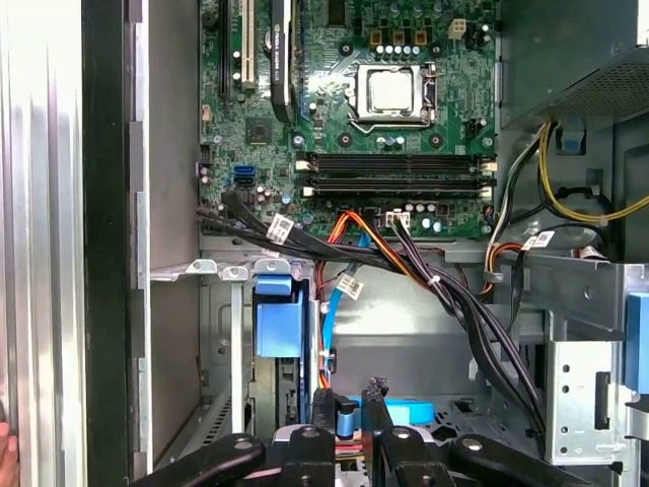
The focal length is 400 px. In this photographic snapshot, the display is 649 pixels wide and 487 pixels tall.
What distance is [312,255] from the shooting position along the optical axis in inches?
10.81

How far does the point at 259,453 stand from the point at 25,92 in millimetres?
390

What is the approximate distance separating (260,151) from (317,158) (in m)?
0.049

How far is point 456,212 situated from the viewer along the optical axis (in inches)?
13.25

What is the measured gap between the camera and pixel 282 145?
332 millimetres

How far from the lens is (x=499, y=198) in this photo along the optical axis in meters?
0.340

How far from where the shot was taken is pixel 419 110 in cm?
33.0

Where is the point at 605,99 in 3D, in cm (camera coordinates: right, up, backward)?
(19.2, 10.1, -27.1)

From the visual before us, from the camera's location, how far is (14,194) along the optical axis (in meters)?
0.346

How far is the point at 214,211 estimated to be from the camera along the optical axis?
0.330m

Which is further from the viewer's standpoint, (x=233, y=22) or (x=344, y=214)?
(x=233, y=22)

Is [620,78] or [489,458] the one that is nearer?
[489,458]

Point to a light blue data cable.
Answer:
[349, 415]

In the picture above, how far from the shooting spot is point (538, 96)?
0.284 m

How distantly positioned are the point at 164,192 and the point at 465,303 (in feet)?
0.695

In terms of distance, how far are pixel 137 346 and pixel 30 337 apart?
0.246 m

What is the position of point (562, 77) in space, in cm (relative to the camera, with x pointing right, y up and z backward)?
(15.3, 11.0, -25.6)

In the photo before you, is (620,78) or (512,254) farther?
(512,254)
